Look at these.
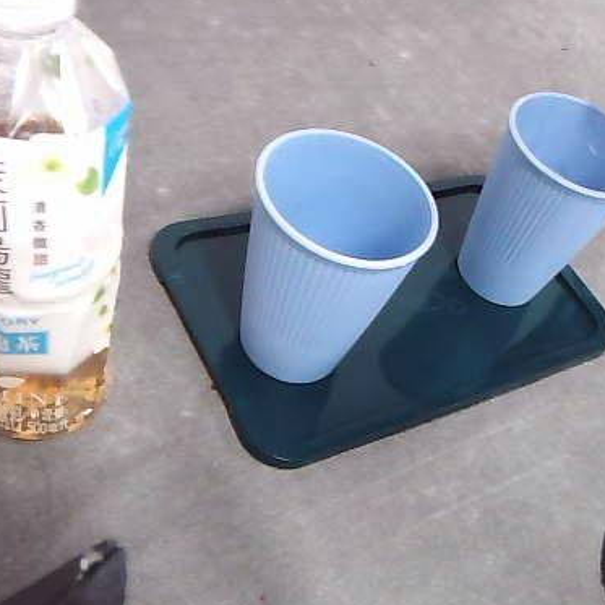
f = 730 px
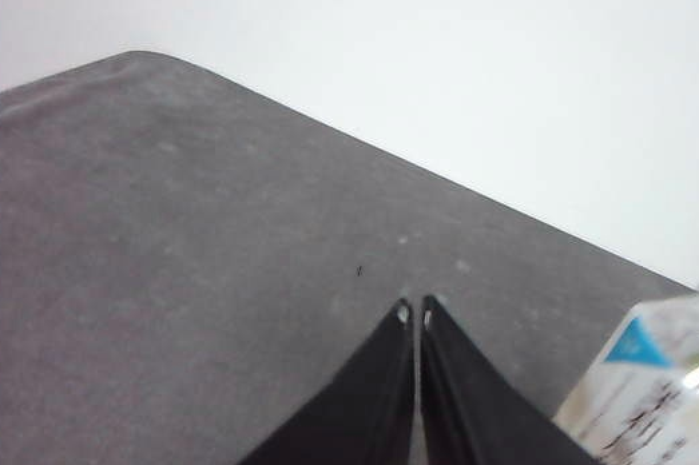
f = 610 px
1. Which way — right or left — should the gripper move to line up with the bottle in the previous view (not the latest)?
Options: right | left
left
